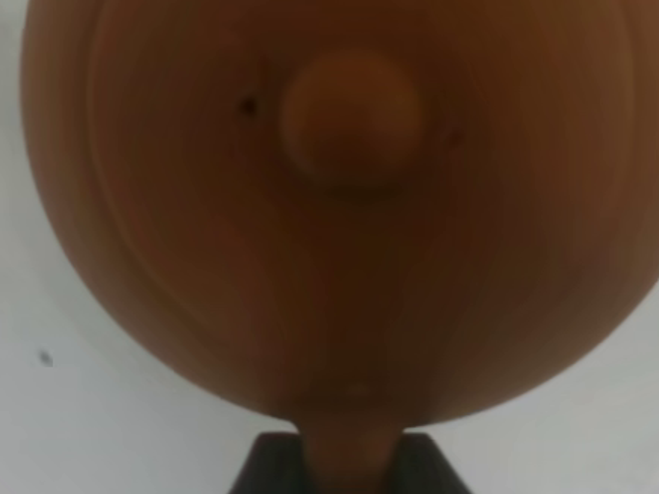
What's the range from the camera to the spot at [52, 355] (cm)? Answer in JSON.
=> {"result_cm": 22.3}
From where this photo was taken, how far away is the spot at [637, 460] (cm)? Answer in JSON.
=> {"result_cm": 22.6}
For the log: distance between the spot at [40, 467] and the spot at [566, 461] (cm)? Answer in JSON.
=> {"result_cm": 13.0}
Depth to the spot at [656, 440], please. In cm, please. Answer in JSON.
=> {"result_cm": 22.4}
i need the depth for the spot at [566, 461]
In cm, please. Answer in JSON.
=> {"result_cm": 22.8}
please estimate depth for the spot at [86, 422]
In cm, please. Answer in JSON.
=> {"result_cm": 22.7}
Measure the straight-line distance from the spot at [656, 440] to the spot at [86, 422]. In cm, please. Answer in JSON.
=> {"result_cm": 13.8}
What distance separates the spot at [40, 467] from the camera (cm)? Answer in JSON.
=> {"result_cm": 23.3}
